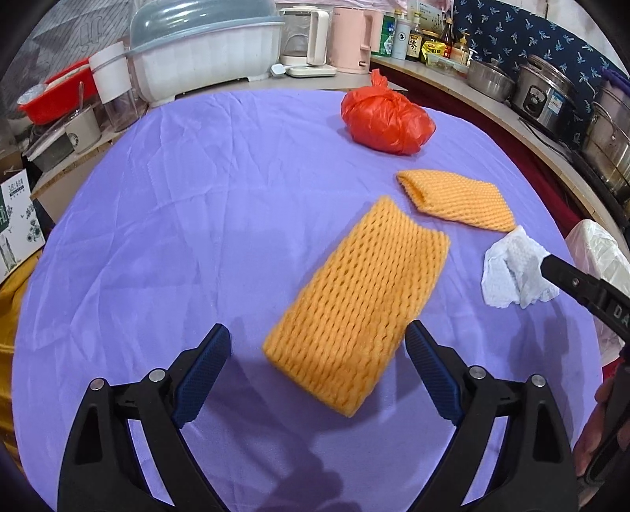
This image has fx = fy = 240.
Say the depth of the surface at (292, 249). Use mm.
160
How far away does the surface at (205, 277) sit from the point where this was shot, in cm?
14.2
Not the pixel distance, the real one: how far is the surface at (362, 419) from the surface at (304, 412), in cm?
3.0
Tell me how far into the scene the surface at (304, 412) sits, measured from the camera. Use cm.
10.3
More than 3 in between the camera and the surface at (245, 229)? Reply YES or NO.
YES.
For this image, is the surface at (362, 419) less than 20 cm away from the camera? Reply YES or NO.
YES.
